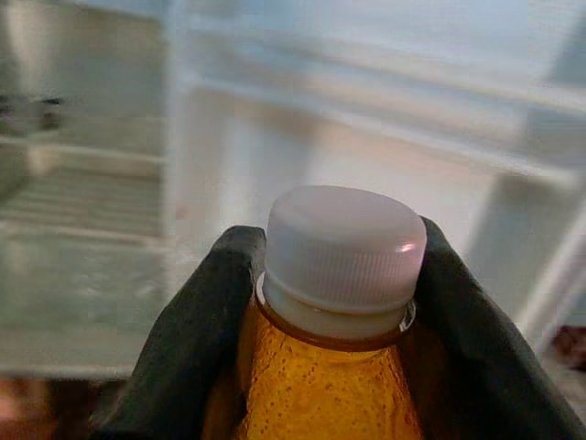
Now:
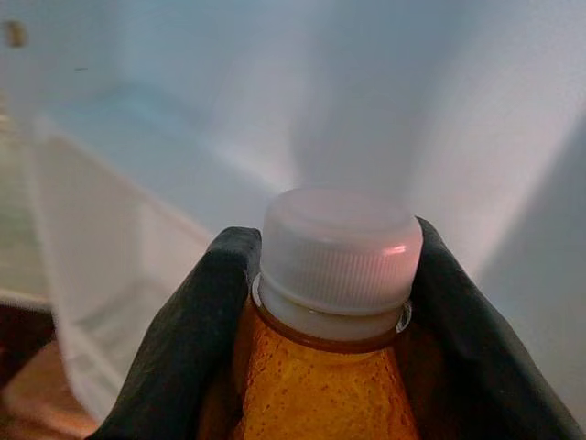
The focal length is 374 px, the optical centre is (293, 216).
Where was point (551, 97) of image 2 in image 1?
[468, 260]
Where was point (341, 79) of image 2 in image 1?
hidden
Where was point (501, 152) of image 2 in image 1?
hidden
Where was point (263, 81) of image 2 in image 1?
hidden
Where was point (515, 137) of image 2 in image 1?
hidden
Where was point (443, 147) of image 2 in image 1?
hidden
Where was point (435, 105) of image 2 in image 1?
hidden
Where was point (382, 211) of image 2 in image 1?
moved
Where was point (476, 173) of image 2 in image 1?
hidden
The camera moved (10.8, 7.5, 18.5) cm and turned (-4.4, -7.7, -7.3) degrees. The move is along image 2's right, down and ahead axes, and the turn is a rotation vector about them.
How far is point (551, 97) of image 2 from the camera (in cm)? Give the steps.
Same point in image 1: (468, 260)
Lens distortion: small
Corrected for the turn = (468, 260) rotated by (4.4, 7.7, 7.3) degrees = (526, 260)
Parallax in y = 260 - 97 = 163 px
Pixels from centre = 260 - 216 = 44 px
Depth = (focal length · move down - pixels from centre · move ahead) / parallax = (374 · 7.5 - 44 · 18.5) / 163 = (2805 - 814) / 163 = 1991 / 163 = 12.2 cm
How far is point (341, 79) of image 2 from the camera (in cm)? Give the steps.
Same point in image 1: hidden, so can't triangulate
Estimated depth ≈ 16.8 cm
